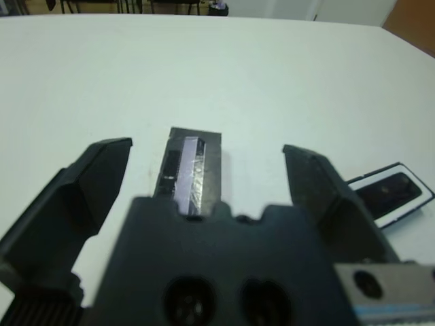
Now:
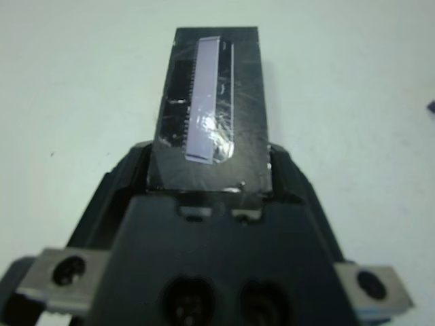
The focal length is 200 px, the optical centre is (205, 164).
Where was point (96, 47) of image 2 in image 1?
[118, 112]
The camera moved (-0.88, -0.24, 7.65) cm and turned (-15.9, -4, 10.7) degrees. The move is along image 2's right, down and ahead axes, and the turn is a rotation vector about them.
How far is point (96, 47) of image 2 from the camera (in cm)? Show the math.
Match in image 1: (118, 112)
Lens distortion: small
Without the rotation = (118, 112) rotated by (15.9, 4, -10.7) degrees = (112, 68)
Parallax in y = 68 - 47 = 21 px
Pixels from centre = 68 - 164 = -96 px
Depth = (focal length * move down - pixels from centre * move ahead) / parallax = (200 * (-0.24) - (-96) * 7.65) / 21 = (-48 - (-734.4)) / 21 = 686.4 / 21 = 32.7 cm
